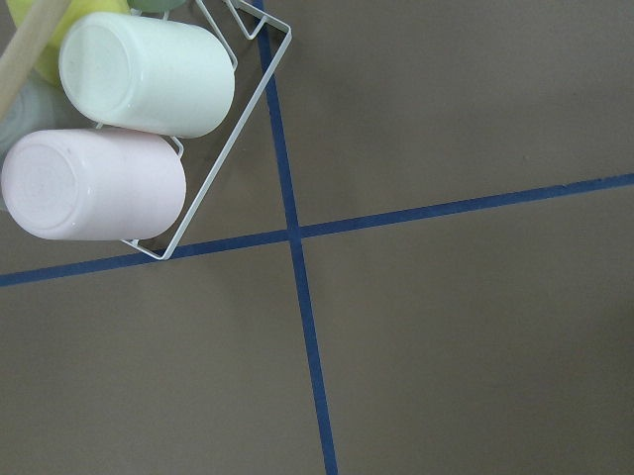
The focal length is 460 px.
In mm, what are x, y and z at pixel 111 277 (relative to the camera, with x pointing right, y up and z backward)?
(-178, -32, -398)

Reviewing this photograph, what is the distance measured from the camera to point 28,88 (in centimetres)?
25.4

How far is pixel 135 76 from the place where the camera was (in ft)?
0.815

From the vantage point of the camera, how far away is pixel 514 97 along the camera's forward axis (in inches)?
15.70

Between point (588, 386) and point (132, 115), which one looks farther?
point (588, 386)

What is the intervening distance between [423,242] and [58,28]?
30.0 centimetres

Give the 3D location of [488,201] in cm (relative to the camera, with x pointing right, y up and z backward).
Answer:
(14.7, 3.3, -39.5)

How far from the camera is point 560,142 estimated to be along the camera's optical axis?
39.6cm

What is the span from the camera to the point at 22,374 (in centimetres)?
39.5

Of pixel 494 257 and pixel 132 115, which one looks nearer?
pixel 132 115

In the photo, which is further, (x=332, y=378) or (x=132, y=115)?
(x=332, y=378)

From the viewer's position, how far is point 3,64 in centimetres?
23.0

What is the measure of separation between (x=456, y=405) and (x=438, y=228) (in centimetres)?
15.0

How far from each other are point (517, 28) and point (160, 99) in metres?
0.317

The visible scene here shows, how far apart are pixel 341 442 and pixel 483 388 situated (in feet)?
0.420

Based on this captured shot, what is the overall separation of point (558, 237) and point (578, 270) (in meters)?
0.033

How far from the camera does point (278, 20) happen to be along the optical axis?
0.397m

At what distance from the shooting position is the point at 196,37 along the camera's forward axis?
0.952ft

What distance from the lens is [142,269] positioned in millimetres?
398

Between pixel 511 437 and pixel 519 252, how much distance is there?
15.5 cm

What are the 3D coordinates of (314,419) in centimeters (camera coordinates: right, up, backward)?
(-0.3, -15.1, -38.8)
